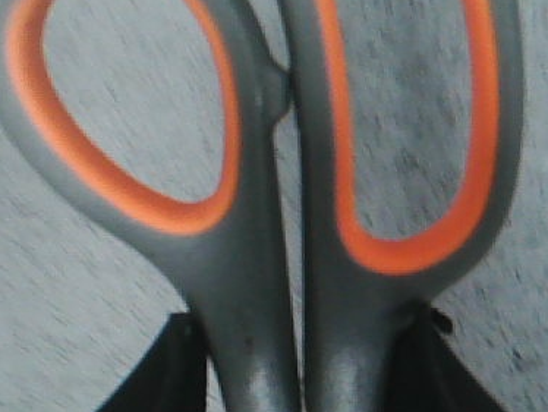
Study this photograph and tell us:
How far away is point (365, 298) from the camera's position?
0.114 m

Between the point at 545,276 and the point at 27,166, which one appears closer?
the point at 545,276

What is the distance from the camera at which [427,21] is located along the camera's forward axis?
0.836 feet

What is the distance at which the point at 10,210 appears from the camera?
34.6 cm

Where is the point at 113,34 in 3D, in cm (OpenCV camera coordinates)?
(-6.9, -7.4, 31.2)

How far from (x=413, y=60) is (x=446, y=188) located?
0.048 meters

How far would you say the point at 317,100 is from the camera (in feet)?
0.349

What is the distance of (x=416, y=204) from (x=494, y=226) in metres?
0.147

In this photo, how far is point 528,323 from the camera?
9.90 inches

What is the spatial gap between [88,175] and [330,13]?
0.044 metres

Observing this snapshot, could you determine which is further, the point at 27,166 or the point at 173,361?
the point at 27,166

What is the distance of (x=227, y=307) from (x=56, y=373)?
25.4 cm

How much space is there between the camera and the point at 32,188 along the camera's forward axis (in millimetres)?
339

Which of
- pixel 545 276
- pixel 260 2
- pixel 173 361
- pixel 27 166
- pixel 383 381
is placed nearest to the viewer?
pixel 173 361

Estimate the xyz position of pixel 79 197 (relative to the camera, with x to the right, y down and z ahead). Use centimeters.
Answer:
(-3.0, -0.1, 11.4)

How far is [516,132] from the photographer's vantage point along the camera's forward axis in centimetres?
11.5

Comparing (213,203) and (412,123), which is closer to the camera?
(213,203)

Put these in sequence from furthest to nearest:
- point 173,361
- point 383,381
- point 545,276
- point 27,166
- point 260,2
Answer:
point 27,166, point 260,2, point 545,276, point 383,381, point 173,361

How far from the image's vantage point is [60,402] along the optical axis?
345 mm

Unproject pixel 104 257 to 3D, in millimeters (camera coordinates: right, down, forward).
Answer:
(-75, 23, 326)

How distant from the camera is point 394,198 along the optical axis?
267 mm

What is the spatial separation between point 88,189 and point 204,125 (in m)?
0.188

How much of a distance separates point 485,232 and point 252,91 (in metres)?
0.044
